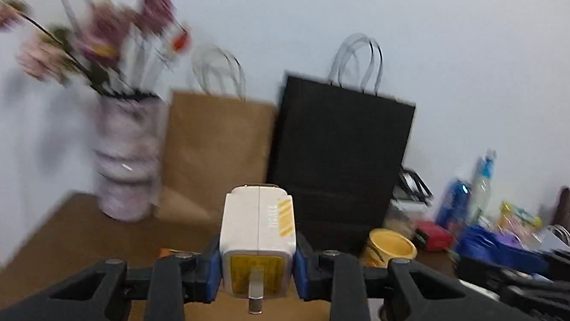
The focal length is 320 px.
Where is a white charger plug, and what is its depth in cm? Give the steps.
Pixel: (258, 225)
Opposite edges: (219, 241), (296, 241)
Apparent size = 296 - 219 = 77 px
Real size ≈ 3.2 cm
Distance = focal length · real size / apparent size = 320 · 3.2 / 77 = 13.3 cm
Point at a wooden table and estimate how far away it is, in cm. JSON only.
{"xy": [59, 249], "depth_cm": 45.8}
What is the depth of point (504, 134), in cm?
71.5
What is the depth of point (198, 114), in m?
0.605
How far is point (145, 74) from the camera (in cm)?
61.7
